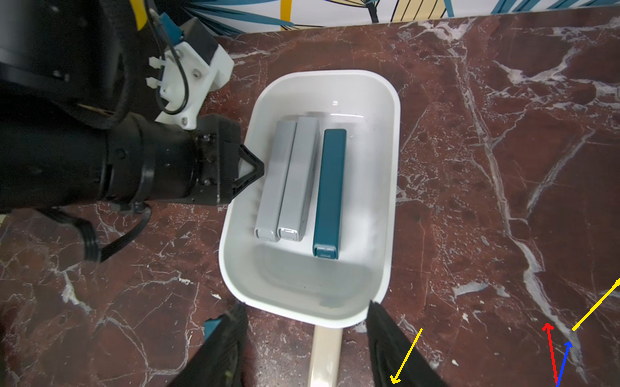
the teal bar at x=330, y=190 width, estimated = 1.1 inches.
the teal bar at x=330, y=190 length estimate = 5.6 inches.
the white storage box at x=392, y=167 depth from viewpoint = 8.1 inches.
